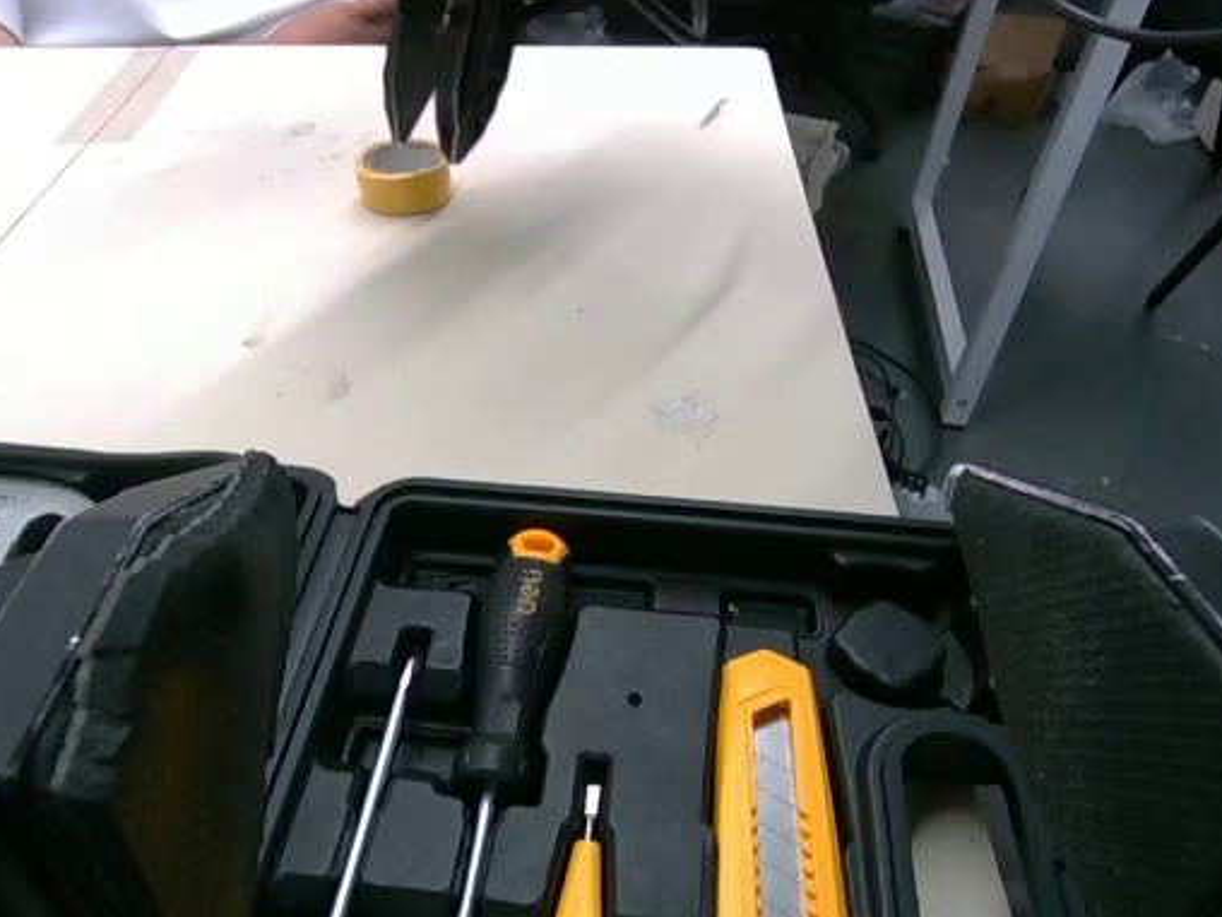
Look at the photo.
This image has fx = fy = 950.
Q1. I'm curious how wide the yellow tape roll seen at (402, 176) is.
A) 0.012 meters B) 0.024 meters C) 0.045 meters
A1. C)

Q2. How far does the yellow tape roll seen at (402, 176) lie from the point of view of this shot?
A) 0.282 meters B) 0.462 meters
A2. B)

